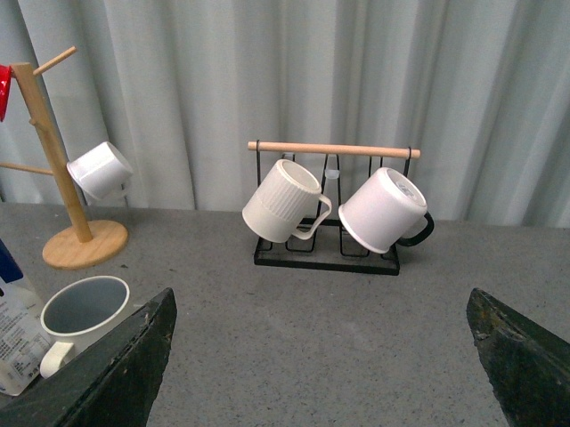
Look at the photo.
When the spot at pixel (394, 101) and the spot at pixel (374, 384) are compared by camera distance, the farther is the spot at pixel (394, 101).
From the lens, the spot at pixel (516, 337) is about 3 inches away.
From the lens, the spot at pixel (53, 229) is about 26 inches away.
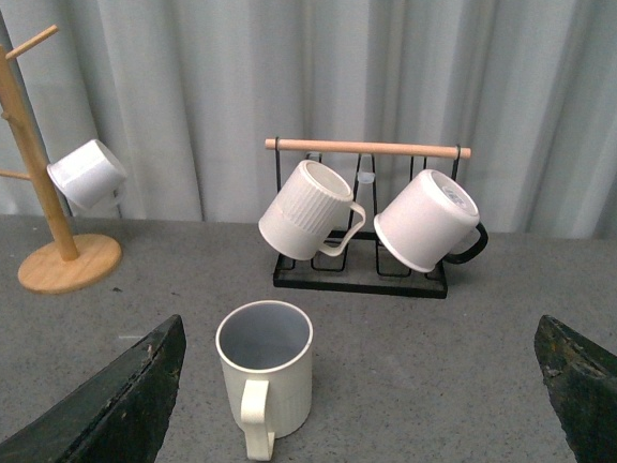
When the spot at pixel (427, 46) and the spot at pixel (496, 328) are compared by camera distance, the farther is the spot at pixel (427, 46).
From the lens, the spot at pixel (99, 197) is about 22 inches away.
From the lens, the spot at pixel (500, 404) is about 16 inches away.
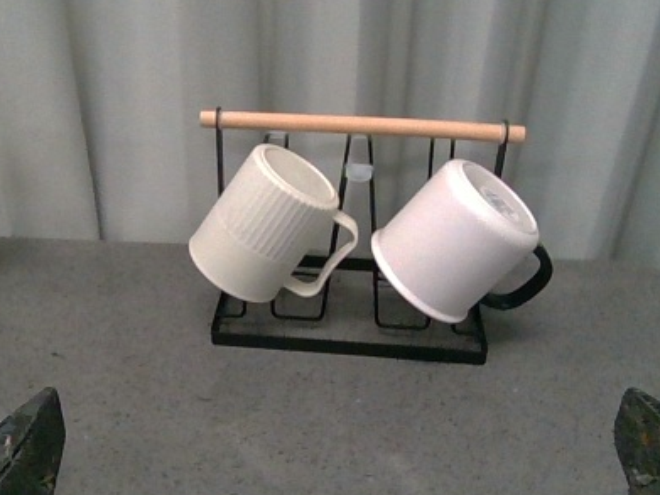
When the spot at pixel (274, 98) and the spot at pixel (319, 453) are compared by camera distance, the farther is the spot at pixel (274, 98).
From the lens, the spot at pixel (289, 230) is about 19 inches away.
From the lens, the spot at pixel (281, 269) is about 20 inches away.
